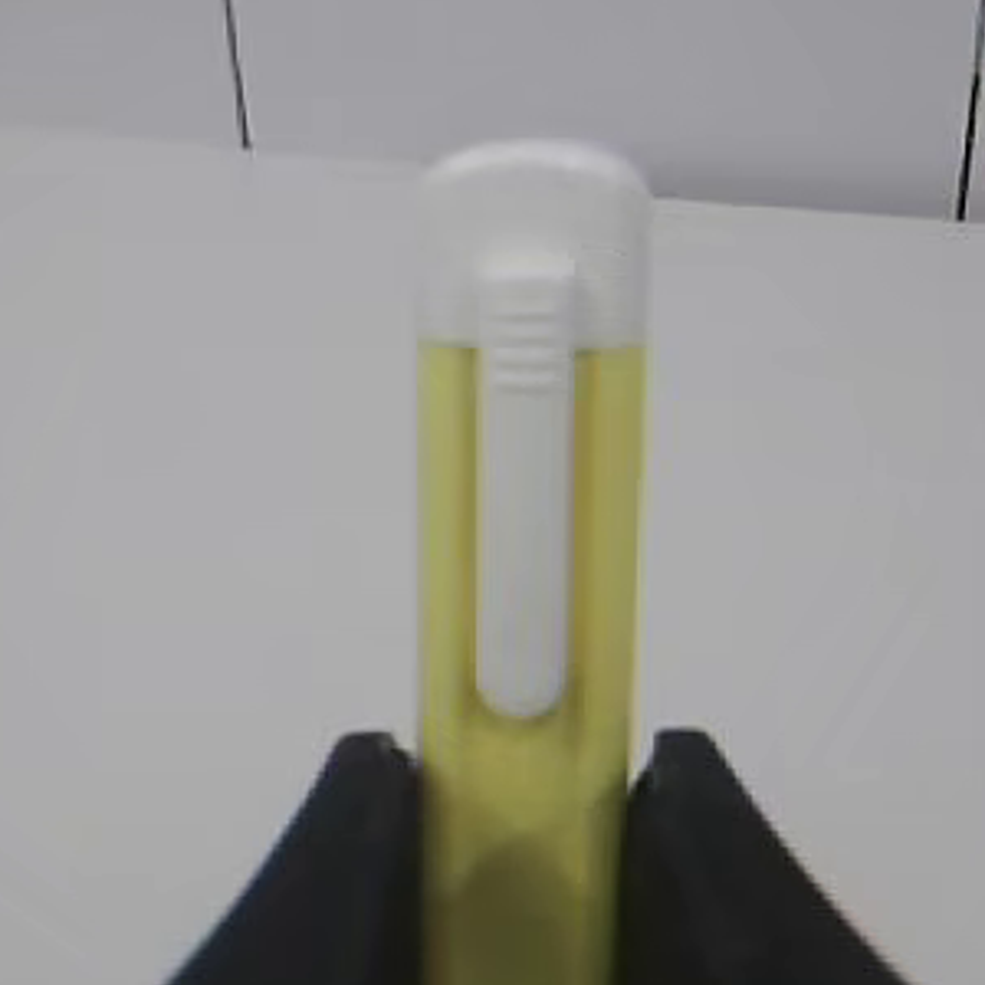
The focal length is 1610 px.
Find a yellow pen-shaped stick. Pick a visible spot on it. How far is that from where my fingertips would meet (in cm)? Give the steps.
Where the fingertips would meet: pixel (511, 779), depth ~ 12.1 cm
Yellow pen-shaped stick: pixel (533, 267), depth ~ 10.3 cm
Ahead = object depth - fingertip depth = 10.3 - 12.1 = -1.8 cm
Right of the fingertips ~ 0.2 cm
Down from the fingertips ~ -3.7 cm
Straight-line distance = sqrt(ahead**2 + right**2 + down**2) = sqrt((-1.8)**2 + 0.2**2 + (-3.7)**2) = 4.1 cm
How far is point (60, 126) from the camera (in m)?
1.005
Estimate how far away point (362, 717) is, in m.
0.489
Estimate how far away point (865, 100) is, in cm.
85.5
